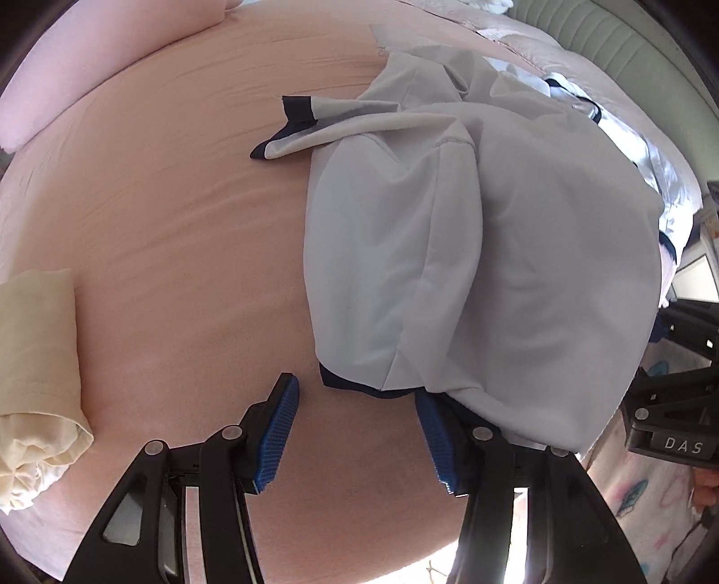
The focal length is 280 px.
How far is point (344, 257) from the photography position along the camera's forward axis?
119mm

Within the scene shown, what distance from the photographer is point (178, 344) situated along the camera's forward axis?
0.422ft

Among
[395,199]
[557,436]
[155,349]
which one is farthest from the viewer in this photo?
[155,349]

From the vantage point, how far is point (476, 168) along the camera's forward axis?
9.0 cm

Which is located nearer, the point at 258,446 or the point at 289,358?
the point at 258,446

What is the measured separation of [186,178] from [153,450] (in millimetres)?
192

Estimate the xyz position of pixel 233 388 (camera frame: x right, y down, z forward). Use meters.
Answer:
(-0.061, 0.041, 0.124)

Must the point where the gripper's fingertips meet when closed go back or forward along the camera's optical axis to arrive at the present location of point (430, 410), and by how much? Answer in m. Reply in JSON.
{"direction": "back", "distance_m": 0.035}

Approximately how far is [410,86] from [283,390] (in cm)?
21.9

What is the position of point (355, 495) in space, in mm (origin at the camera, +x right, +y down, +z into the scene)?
(0, 92, 112)

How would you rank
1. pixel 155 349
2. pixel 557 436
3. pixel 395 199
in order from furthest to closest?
pixel 155 349 > pixel 395 199 > pixel 557 436

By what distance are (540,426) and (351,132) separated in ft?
0.535

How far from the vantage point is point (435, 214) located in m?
0.091

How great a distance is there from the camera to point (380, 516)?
4.30 inches

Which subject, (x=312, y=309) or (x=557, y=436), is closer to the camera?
(x=557, y=436)

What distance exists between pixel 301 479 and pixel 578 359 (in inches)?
5.06

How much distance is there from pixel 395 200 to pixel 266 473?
0.110 metres

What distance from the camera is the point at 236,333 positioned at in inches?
5.26

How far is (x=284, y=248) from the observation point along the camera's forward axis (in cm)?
15.1

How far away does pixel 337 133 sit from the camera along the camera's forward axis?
0.135m

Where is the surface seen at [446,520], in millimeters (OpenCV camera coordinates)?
(48, 114, 109)

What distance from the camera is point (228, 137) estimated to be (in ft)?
0.606

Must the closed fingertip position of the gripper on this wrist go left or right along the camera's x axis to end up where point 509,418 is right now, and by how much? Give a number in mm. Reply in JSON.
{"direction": "right", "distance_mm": 55}

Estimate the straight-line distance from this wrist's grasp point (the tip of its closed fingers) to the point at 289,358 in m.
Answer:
0.034

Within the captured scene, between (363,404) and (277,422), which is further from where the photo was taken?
(363,404)

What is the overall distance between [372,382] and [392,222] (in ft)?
0.212

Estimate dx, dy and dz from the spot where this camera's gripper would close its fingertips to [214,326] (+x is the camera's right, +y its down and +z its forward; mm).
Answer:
(-75, -24, 3)
